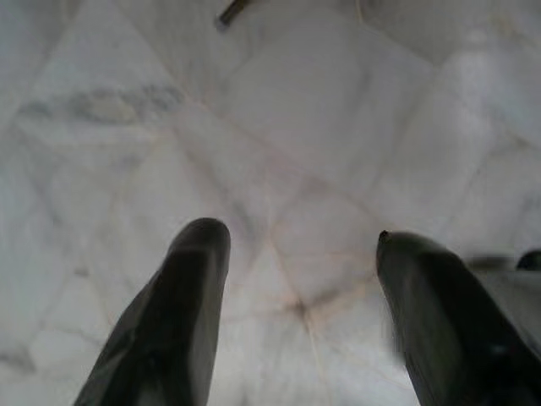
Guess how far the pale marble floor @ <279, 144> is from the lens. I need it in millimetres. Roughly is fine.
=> 671
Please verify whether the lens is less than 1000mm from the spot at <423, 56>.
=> Yes
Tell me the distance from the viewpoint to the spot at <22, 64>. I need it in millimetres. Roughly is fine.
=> 838
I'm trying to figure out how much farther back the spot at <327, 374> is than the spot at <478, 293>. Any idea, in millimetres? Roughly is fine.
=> 565
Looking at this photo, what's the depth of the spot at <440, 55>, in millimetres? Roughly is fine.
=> 644
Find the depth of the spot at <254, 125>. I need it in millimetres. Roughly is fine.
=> 679
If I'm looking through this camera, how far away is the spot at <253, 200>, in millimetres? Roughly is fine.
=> 672
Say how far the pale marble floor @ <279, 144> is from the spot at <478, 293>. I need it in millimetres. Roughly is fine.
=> 619
